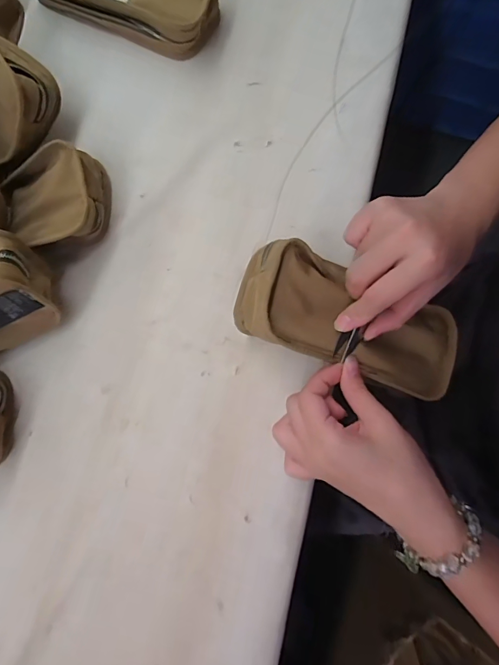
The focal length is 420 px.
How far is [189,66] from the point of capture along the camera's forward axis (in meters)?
0.395

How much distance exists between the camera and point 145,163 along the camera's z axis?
38.8 cm

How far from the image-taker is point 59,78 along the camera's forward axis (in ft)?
1.297

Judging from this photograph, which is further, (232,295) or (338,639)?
(338,639)

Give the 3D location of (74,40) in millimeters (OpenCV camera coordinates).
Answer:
(-183, -305, 397)

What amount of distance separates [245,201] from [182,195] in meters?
0.061

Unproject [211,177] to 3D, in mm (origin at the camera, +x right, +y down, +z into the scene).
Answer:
(-37, -151, 387)

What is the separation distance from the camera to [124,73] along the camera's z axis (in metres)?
0.392

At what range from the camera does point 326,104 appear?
397mm

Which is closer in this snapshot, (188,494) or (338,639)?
(188,494)

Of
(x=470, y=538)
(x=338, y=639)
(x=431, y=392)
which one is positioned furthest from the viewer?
(x=338, y=639)

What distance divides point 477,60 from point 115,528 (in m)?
1.111

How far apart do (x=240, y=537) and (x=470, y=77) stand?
1.082m

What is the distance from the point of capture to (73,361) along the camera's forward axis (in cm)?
37.0

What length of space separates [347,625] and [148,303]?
2.085 feet

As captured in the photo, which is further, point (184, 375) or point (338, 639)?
point (338, 639)

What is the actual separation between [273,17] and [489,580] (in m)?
0.526

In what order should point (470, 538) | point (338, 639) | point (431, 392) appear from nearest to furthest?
point (470, 538)
point (431, 392)
point (338, 639)

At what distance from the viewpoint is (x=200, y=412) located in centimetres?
37.3

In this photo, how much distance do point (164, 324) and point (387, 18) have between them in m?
0.400

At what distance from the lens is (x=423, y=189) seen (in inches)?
48.74

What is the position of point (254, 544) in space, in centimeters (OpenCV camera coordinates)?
(0.3, 17.0, 37.3)

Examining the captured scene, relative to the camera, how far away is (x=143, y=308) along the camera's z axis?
37.4 centimetres
